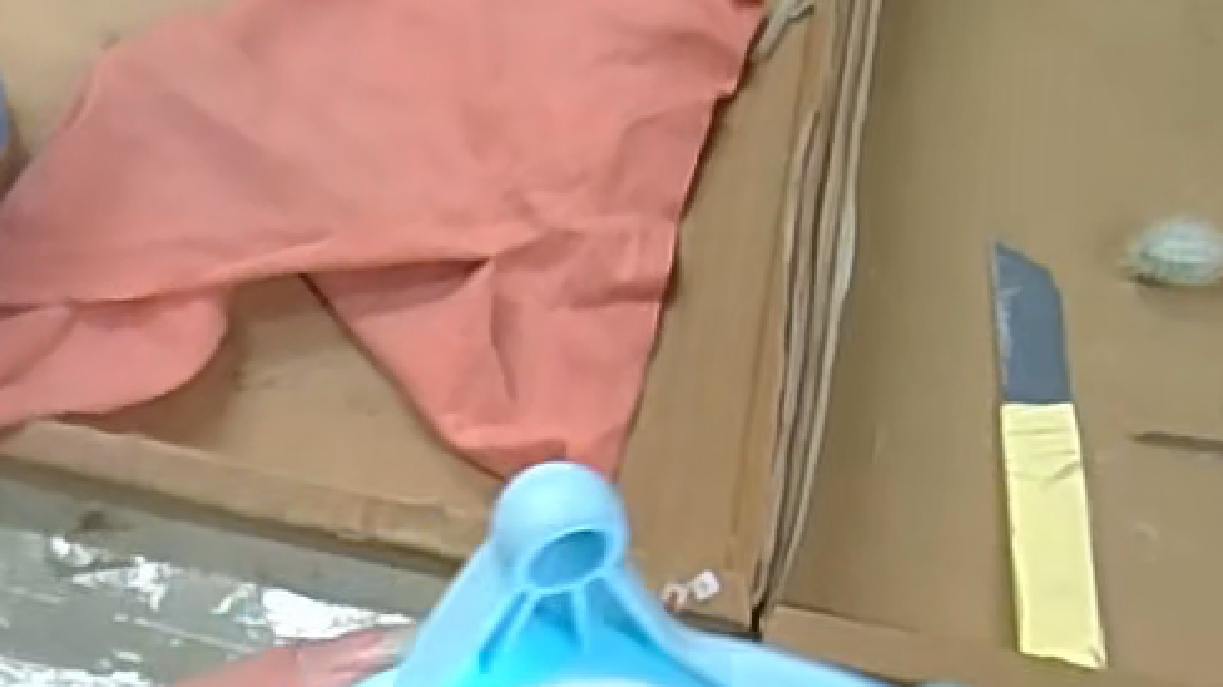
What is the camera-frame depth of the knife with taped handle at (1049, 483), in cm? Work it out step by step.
Edge pixels: (1025, 256), (1062, 663)
Actual size across the line of sight ≈ 10.8 cm
Size in the image = √((1062 − 1025)² + (663 − 256)²) = 409 px
Focal length ≈ 1530 px
Distance from the camera = focal length × actual size / size in the image = 1530 × 10.8 / 409 = 40.4 cm
